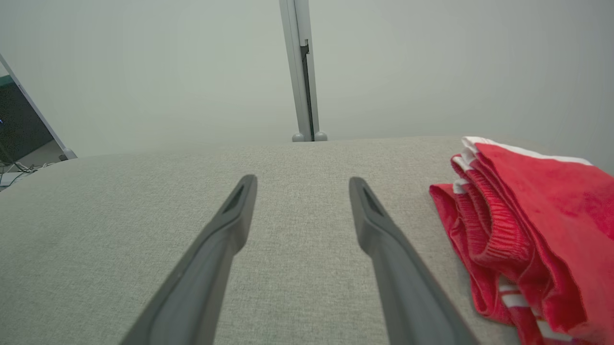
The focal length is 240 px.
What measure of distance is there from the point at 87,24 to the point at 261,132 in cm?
59.1

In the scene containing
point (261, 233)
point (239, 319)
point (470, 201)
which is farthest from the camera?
point (261, 233)

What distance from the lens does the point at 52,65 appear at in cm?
73.5

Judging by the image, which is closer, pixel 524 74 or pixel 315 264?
pixel 315 264

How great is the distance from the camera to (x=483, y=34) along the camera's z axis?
537 millimetres

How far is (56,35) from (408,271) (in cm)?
110.4

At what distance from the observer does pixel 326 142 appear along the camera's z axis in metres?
0.437

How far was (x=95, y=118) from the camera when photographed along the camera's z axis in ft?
2.715

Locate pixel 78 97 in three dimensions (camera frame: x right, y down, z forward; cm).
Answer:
(-80.0, -25.3, 79.3)

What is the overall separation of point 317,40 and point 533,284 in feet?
2.021

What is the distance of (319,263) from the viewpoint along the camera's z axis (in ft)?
0.720

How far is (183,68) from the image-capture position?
68.1cm

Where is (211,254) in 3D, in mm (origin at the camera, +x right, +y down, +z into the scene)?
(-28, 25, 69)

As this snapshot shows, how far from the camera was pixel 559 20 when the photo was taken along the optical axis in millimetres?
498

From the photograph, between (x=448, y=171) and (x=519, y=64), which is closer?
(x=448, y=171)

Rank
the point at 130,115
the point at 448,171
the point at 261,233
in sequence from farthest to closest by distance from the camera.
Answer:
the point at 130,115, the point at 448,171, the point at 261,233

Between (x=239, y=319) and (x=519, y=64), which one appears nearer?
(x=239, y=319)

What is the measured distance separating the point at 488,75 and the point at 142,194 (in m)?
0.793

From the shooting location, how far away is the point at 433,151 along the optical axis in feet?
1.196

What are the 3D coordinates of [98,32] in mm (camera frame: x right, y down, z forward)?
(-611, -404, 657)

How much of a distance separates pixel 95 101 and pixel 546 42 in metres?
1.331

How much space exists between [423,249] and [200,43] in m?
0.716

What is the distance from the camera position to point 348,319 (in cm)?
17.9
